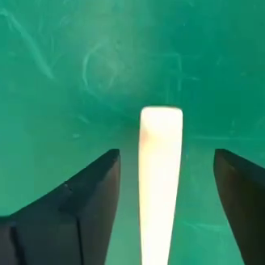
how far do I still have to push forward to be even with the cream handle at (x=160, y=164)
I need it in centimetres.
1.4 cm forward.
